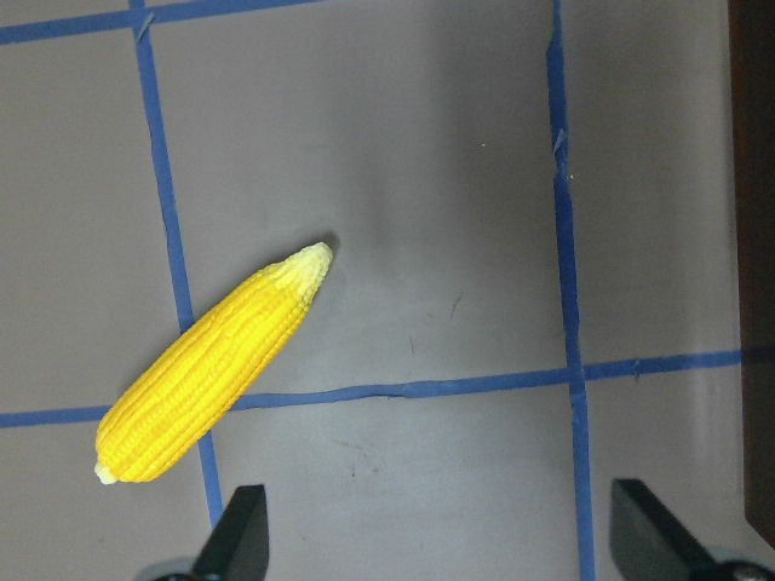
| the corn at pixel (x=208, y=368) longest dimension | 19.7 centimeters |
| camera range to the corn at pixel (x=208, y=368) | 31.9 centimeters |
| the corn at pixel (x=208, y=368) span across | 4.9 centimeters |
